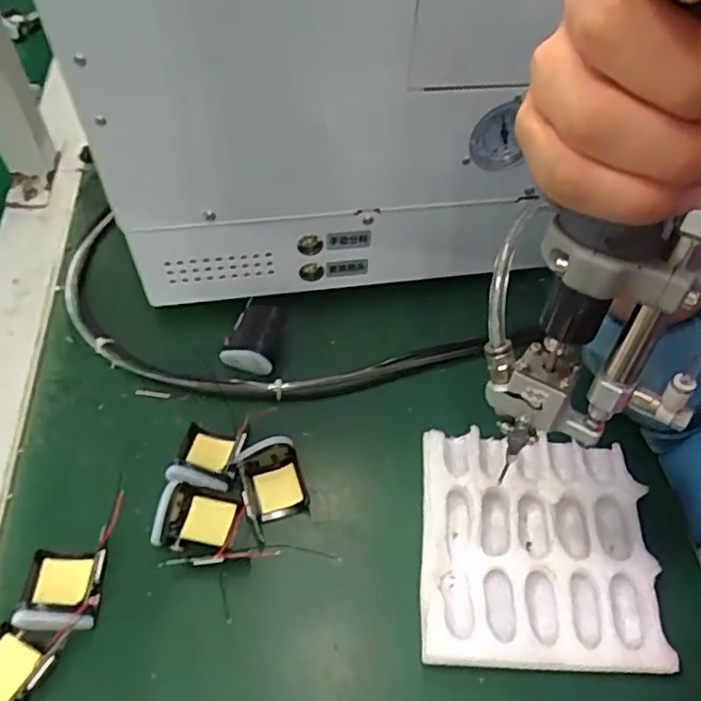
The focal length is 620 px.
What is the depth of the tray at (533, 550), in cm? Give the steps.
Edge pixels: (420, 570), (661, 570)
Real size ~ 13.6 cm
Size in pixels = 661 - 420 = 241 px
Depth = focal length * real size / size in pixels = 620 * 13.6 / 241 = 35.0 cm
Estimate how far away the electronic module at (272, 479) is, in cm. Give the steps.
Edge pixels: (261, 439), (286, 517)
Real size ~ 4.8 cm
Size in pixels = sqrt((286 - 261)**2 + (517 - 439)**2) = 82 px
Depth = focal length * real size / size in pixels = 620 * 4.8 / 82 = 36.3 cm
